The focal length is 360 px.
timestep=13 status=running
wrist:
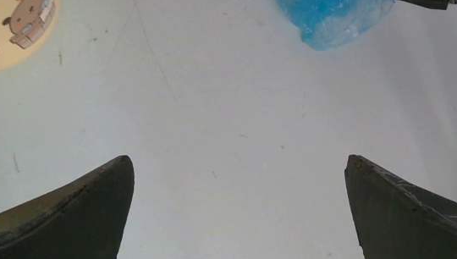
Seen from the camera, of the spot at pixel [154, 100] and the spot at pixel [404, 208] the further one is the spot at pixel [154, 100].
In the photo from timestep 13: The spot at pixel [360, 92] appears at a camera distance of 22.0in.
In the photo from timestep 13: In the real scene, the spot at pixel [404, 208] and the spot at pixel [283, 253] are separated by 16.6in, point to point.
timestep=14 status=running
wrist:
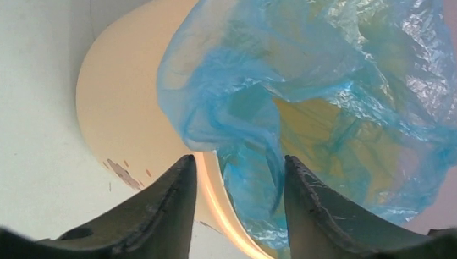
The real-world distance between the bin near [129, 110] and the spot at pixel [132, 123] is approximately 0.4in.
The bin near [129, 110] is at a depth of 10.6in.
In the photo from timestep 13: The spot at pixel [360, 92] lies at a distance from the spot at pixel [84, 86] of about 15.7in.
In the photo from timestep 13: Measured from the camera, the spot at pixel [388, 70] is 22.7in away.
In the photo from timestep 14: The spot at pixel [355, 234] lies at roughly 2.8in from the camera.
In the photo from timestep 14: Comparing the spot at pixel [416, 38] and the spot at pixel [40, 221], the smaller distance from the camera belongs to the spot at pixel [416, 38].
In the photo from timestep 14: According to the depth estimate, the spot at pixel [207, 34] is 6.7in from the camera.
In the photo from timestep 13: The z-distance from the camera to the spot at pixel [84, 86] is 18.7in.
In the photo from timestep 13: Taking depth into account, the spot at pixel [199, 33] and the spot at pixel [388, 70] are 12.2in apart.
